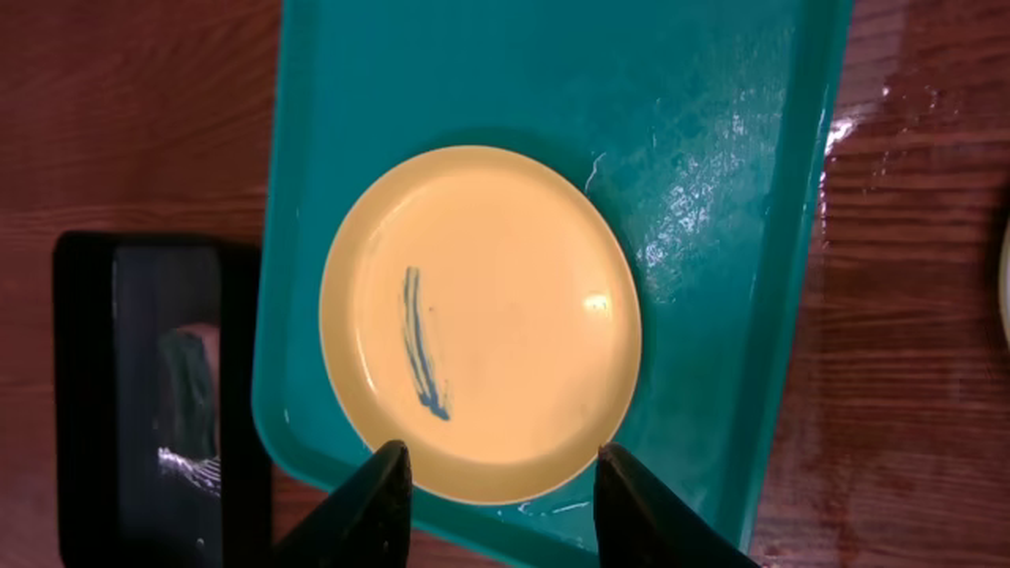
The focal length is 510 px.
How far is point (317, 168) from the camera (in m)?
0.32
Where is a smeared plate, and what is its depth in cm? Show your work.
Location: (480, 322)
Opposite edges: (480, 145), (480, 504)
Span in pixels = 504 − 145 = 359 px
Real span ≈ 18.9 cm
Depth = focal length × real span ÷ span in pixels = 510 × 18.9 ÷ 359 = 26.8 cm
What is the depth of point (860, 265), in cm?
21.3
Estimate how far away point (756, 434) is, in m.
0.22
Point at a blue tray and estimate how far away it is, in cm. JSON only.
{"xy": [718, 174], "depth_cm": 23.1}
